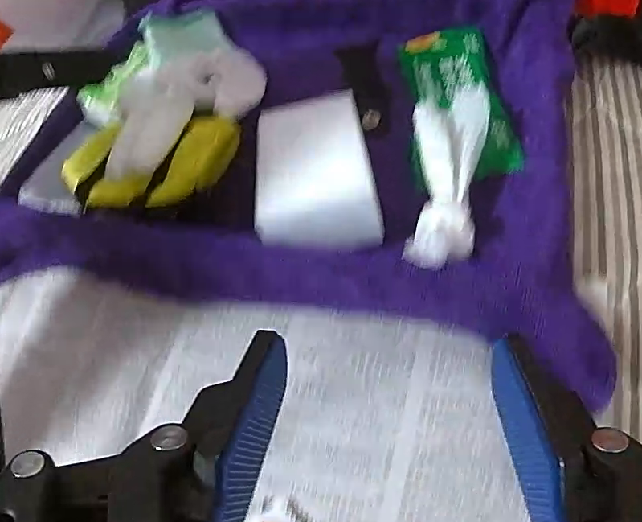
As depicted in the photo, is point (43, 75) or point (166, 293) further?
point (166, 293)

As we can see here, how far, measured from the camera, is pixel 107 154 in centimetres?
27.9

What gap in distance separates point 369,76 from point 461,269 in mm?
169

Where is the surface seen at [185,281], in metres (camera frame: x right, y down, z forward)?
(-0.066, 0.010, 0.233)

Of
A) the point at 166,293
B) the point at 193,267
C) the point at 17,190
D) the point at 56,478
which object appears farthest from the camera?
the point at 17,190

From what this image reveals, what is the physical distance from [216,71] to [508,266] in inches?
8.46

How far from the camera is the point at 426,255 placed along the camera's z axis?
18.6cm

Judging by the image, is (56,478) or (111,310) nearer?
(56,478)

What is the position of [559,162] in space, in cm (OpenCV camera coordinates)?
(10.2, -4.1, 19.2)

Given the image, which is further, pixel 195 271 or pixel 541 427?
pixel 195 271

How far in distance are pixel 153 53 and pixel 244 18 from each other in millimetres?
77

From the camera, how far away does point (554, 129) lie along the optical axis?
0.659 ft

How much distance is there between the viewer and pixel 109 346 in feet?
0.79

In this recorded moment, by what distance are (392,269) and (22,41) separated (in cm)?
41.9

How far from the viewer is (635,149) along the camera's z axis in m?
0.23

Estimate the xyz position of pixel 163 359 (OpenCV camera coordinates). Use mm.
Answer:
(-77, 49, 230)

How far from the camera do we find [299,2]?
315 mm

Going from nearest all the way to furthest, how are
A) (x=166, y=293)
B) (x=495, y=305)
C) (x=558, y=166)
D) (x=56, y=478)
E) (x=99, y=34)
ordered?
(x=56, y=478) → (x=495, y=305) → (x=558, y=166) → (x=166, y=293) → (x=99, y=34)

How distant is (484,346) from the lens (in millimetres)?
194

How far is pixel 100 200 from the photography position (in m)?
0.25

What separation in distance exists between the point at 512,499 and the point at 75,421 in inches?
8.06

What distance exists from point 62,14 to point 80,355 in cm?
32.7

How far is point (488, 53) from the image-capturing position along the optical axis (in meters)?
0.28
